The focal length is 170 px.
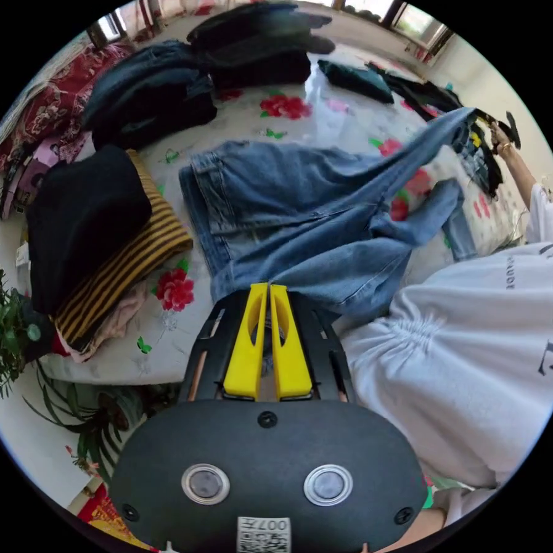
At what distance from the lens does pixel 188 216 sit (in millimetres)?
277

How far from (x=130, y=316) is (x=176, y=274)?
0.124 m

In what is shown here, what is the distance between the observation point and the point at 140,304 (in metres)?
0.253

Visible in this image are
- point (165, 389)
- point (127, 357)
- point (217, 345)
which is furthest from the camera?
point (165, 389)

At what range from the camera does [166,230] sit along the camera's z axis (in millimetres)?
230

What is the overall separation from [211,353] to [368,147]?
49.3 cm

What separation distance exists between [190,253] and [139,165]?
22.6 cm

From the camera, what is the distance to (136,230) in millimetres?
201

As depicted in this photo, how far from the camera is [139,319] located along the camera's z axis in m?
0.252

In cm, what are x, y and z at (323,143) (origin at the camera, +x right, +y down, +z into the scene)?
(10.4, -29.2, 31.0)

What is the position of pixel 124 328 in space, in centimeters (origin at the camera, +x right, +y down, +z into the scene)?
(-28.5, 9.5, 24.1)

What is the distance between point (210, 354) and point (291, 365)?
3.7 centimetres

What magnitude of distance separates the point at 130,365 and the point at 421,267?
629 mm

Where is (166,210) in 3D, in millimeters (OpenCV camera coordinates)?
(-177, -109, 236)

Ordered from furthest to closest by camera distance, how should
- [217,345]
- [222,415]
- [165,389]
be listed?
1. [165,389]
2. [217,345]
3. [222,415]

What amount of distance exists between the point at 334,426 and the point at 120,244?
300 mm

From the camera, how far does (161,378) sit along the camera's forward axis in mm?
250

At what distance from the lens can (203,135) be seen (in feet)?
0.971

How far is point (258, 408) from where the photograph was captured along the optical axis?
0.154ft

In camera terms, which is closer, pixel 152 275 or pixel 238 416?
pixel 238 416

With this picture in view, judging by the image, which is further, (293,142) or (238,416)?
(293,142)

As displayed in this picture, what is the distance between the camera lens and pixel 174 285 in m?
0.266
